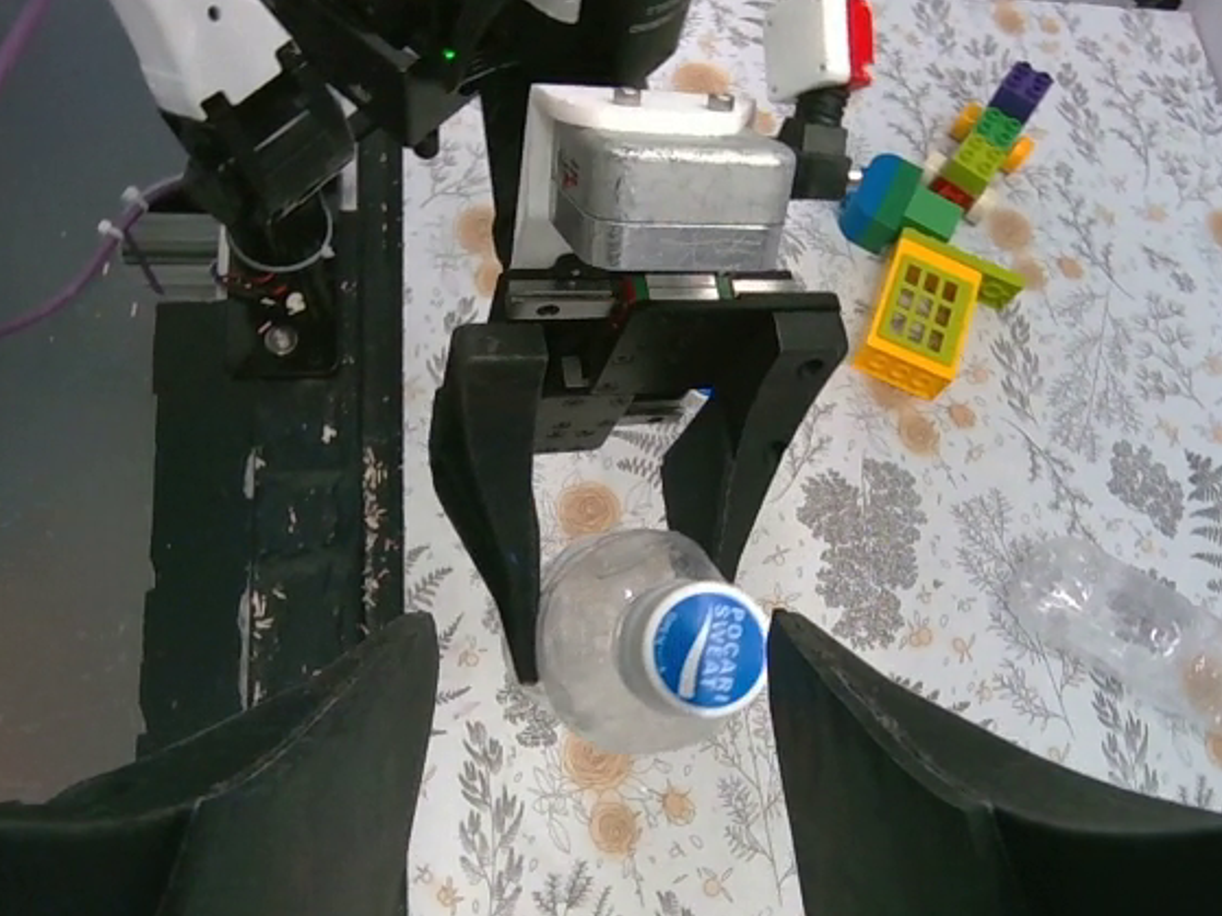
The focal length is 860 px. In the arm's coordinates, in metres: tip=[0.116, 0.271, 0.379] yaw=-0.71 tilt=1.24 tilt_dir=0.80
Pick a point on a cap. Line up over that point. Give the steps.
Cap: pixel (705, 630)
Going straight down, the gripper lands at: (511, 775)
Offset right in the picture ≈ 0.026 m
Offset up in the picture ≈ 0.007 m
Picture right, in the arm's axes = (cos(yaw), sin(yaw)) = (cos(-0.71), sin(-0.71)) = (0.758, -0.652)
Picture up, in the arm's axes = (-sin(yaw), cos(yaw)) = (0.652, 0.758)
Move = offset right × picture right + offset up × picture up = 0.026 × (0.758, -0.652) + 0.007 × (0.652, 0.758) = (0.024, -0.012) m
New position = tip + move = (0.116, 0.271) + (0.024, -0.012) = (0.140, 0.259) m
Length of the move = √(0.024² + (-0.012)²) = 0.027 m
Lined up to begin with (within 0.02 m)? 0.027 ≥ 0.02, so no
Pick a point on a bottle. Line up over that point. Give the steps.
Bottle: pixel (650, 646)
Going straight down, the gripper lands at: (511, 775)
Offset right in the picture ≈ 0.015 m
Offset up in the picture ≈ 0.005 m
Picture right, in the arm's axes = (cos(yaw), sin(yaw)) = (cos(-0.71), sin(-0.71)) = (0.758, -0.652)
Picture up, in the arm's axes = (-sin(yaw), cos(yaw)) = (0.652, 0.758)
Move = offset right × picture right + offset up × picture up = 0.015 × (0.758, -0.652) + 0.005 × (0.652, 0.758) = (0.015, -0.006) m
New position = tip + move = (0.116, 0.271) + (0.015, -0.006) = (0.131, 0.265) m
Length of the move = √(0.015² + (-0.006)²) = 0.016 m
Lined up to begin with (within 0.02 m)? 0.016 < 0.02, so yes
